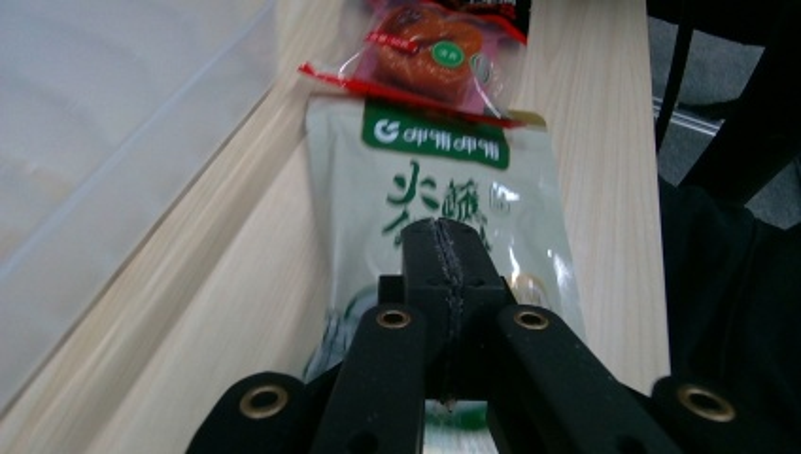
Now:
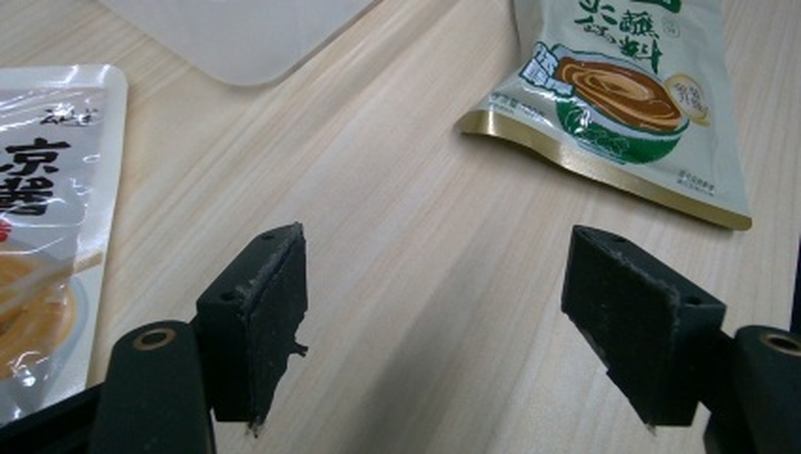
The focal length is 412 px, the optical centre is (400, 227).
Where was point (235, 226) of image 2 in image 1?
out of view
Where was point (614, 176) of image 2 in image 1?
out of view
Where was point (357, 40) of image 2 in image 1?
[109, 322]
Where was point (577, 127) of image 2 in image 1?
hidden
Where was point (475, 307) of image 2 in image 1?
out of view
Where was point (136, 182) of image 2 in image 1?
out of view
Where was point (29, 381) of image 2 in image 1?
out of view
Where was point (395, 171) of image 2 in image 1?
out of view
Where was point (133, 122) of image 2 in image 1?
out of view
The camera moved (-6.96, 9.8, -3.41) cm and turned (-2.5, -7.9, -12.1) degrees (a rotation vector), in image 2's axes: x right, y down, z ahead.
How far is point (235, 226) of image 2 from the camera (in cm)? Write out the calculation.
In image 1: out of view, so can't triangulate
Depth by eye ≈ 15.1 cm
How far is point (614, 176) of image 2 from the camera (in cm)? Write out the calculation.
In image 1: out of view, so can't triangulate
Depth by eye ≈ 16.7 cm
